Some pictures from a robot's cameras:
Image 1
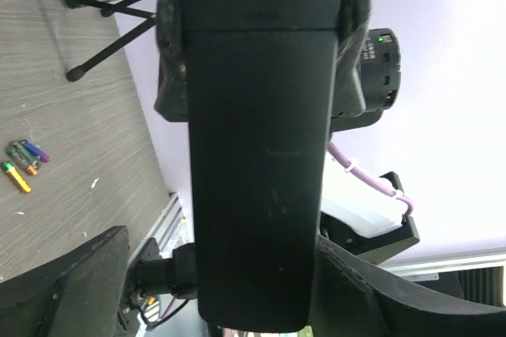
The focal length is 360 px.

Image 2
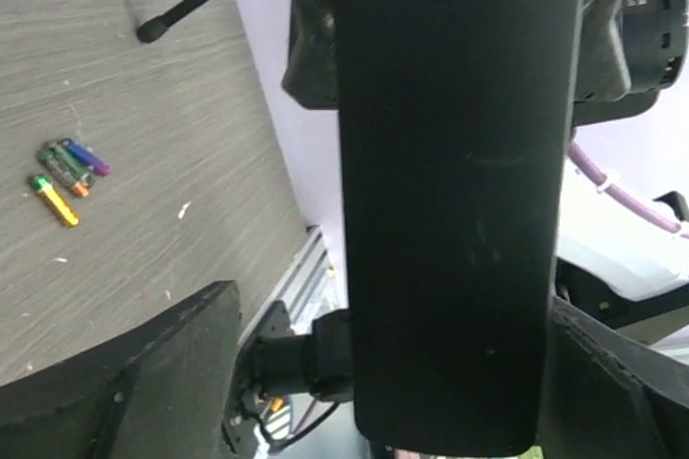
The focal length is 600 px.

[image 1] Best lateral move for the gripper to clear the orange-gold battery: right.
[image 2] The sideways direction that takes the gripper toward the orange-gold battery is left.
